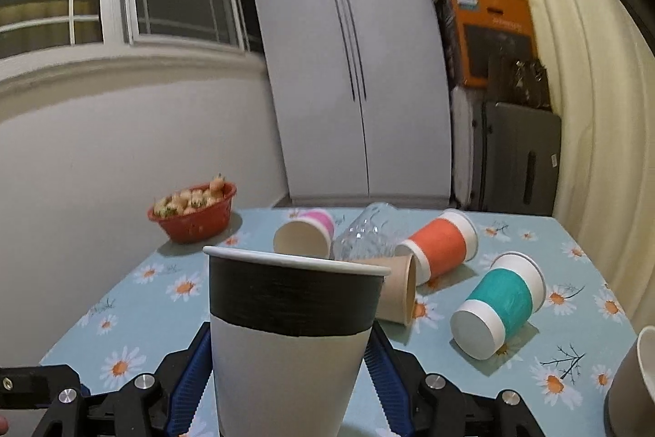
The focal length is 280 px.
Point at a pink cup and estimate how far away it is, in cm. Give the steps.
Location: (307, 236)
Endpoints: (278, 229), (333, 235)
Span in pixels = √((333 − 278)² + (235 − 229)²) = 55 px
Actual span ≈ 6.9 cm
Distance from the camera = focal length × actual span / span in pixels = 280 × 6.9 / 55 = 35.1 cm
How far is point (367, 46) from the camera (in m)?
1.13
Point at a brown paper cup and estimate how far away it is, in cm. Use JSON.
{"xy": [396, 304], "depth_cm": 23.2}
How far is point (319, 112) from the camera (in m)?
1.44
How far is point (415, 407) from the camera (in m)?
0.07
